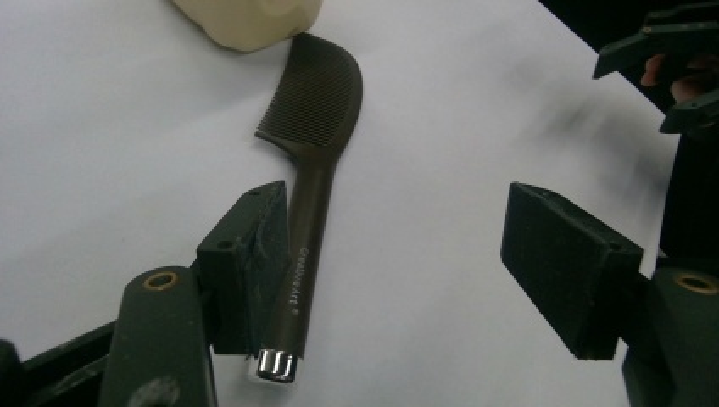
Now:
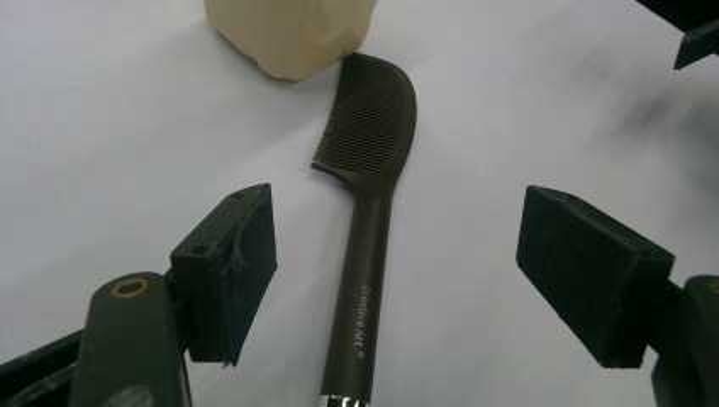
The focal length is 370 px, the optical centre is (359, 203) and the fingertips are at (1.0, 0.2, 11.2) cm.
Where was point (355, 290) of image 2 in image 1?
[293, 251]
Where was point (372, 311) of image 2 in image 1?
[308, 271]
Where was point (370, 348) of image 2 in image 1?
[305, 307]
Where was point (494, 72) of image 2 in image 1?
[436, 68]
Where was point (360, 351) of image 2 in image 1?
[295, 309]
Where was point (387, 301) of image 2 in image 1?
[325, 267]
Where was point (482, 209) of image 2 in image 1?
[420, 190]
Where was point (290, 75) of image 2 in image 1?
[239, 45]
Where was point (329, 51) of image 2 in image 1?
[280, 27]
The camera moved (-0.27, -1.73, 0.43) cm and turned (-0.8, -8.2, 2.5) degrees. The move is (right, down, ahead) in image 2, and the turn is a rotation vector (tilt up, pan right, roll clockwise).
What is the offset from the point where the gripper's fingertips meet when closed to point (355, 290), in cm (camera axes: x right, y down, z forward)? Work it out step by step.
In image 1: (293, 251)
Lens distortion: small
Corrected for the turn = (293, 251) rotated by (0.8, 8.2, -2.5) degrees = (349, 247)
Shift in y = 247 - 290 = -43 px
Pixels from centre = 247 - 203 = 44 px
Depth = (focal length * move down - pixels from centre * move ahead) / shift = (370 * (-1.73) - 44 * 0.43) / (-43) = (-640.1 - 18.92) / (-43) = -659.02 / (-43) = 15.3 cm
Right of the camera = (x - centre x) * depth / focal length = (355 - 359) * 15.3 / 370 = -0.2 cm
Down from the camera = (y - centre y) * depth / focal length = (290 - 203) * 15.3 / 370 = 3.6 cm
From the fingertips = (right, down, depth) - fingertips = (-0.2, 3.6, 15.3) - (1.0, 0.2, 11.2) = (-1.2, 3.4, 4.1) cm
If I closed now, would that point be between the fingertips? no
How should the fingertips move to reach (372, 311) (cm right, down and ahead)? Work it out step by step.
In image 1: (308, 271)
Lens distortion: small
Corrected for the turn = (308, 271) rotated by (0.8, 8.2, -2.5) degrees = (364, 266)
Shift in y = 266 - 311 = -45 px
Pixels from centre = 266 - 203 = 63 px
Depth = (focal length * move down - pixels from centre * move ahead) / shift = (370 * (-1.73) - 63 * 0.43) / (-45) = (-640.1 - 27.09) / (-45) = -667.19 / (-45) = 14.8 cm
Right of the camera = (x - centre x) * depth / focal length = (372 - 359) * 14.8 / 370 = 0.5 cm
Down from the camera = (y - centre y) * depth / focal length = (311 - 203) * 14.8 / 370 = 4.3 cm
From the fingertips = (right, down, depth) - fingertips = (0.5, 4.3, 14.8) - (1.0, 0.2, 11.2) = (-0.5, 4.1, 3.6) cm
If I closed now, would that point be between the fingertips? no
